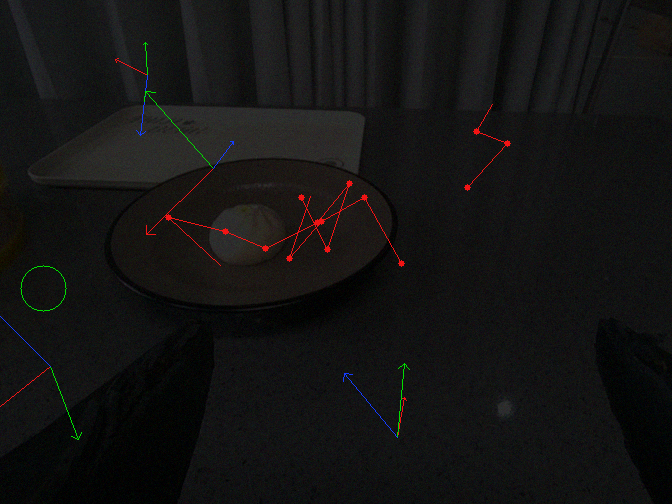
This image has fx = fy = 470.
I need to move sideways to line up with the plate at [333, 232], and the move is 3 cm to the left.
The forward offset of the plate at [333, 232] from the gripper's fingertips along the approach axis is 26 cm.
